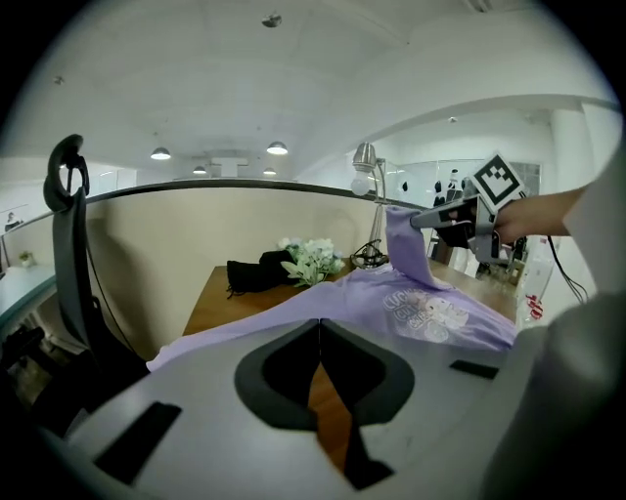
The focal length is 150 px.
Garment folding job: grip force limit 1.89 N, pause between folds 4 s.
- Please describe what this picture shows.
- In a wide fisheye view of a bright office, a person's arm guides a gripper that holds up part of a light purple garment spread on a wooden desk, with white flowers, a dark cloth item and a lamp nearby.
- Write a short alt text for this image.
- A hand-held gripper lifts part of a purple garment above a desk in an office.
- Work out how far the raised sleeve located at x=405, y=244 is from the camera's viewpoint. Measure in centimetres.
- 26.8 centimetres
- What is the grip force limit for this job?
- 1.89 N
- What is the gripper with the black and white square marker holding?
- Part of a light purple garment
